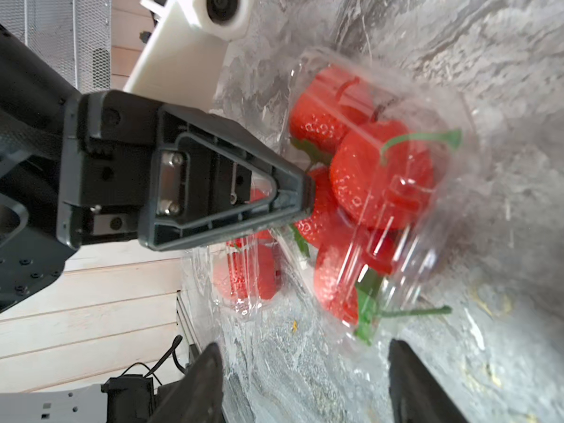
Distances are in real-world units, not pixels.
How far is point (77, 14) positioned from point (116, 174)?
61.3cm

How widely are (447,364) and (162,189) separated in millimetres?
138

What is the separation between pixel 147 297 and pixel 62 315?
16.1cm

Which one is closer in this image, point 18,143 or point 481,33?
point 481,33

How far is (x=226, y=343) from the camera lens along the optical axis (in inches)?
16.40

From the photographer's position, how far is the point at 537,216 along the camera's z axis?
3.53 inches

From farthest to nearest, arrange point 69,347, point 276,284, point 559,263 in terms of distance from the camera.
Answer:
point 69,347, point 276,284, point 559,263

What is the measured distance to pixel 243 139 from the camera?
0.444ft

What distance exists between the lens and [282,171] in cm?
12.7

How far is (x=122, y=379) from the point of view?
0.466m

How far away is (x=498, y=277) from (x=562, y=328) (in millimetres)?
20

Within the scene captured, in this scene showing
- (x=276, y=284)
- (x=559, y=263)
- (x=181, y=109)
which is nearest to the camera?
(x=559, y=263)

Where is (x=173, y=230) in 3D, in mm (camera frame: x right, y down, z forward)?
(-50, 7, 154)

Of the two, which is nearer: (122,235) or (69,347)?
(122,235)

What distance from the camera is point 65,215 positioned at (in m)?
0.146

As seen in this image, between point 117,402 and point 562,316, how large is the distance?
0.496 m

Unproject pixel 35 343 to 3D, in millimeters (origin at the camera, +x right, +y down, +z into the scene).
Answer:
(-498, 247, 715)

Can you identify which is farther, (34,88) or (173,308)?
(173,308)

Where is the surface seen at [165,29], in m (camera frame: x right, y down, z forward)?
(-0.057, -0.084, 0.154)

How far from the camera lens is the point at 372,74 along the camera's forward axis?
15.0cm

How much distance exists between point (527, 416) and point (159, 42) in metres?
0.203

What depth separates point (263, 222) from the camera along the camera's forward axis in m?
0.133

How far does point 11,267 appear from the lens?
213 millimetres
